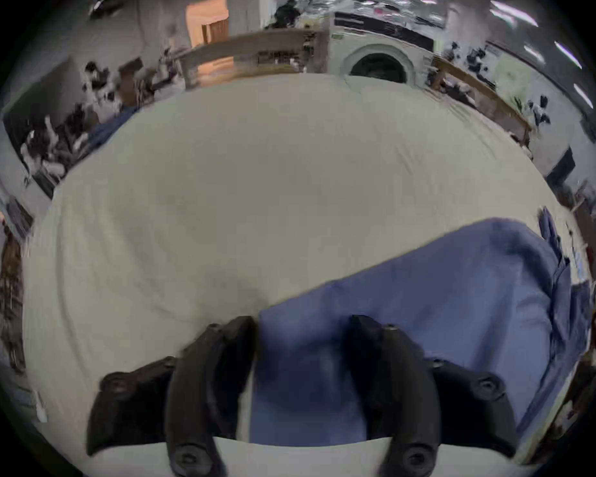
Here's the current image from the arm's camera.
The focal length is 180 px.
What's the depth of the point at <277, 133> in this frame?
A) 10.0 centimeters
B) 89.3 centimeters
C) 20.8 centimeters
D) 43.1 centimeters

C)

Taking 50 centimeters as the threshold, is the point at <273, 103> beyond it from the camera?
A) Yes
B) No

B)

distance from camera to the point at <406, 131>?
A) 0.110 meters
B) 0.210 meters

B)

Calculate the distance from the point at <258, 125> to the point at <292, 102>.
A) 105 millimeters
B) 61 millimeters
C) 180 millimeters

A)

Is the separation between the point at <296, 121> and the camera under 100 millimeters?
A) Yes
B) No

B)

